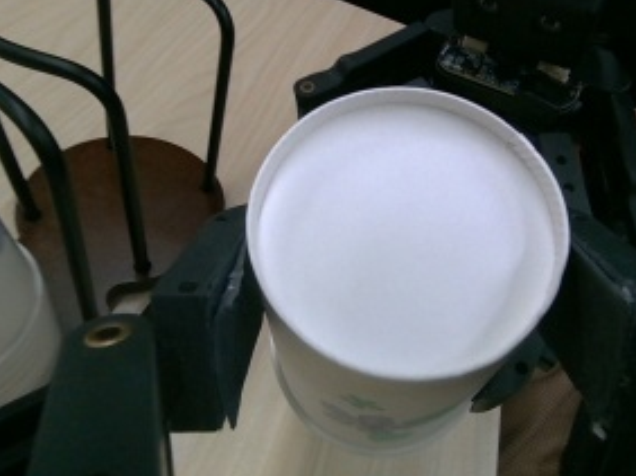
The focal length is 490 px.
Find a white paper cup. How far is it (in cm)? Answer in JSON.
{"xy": [407, 222], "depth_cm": 8.1}
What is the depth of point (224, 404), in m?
0.07
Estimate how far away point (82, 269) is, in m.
0.18
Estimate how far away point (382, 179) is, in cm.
8.4
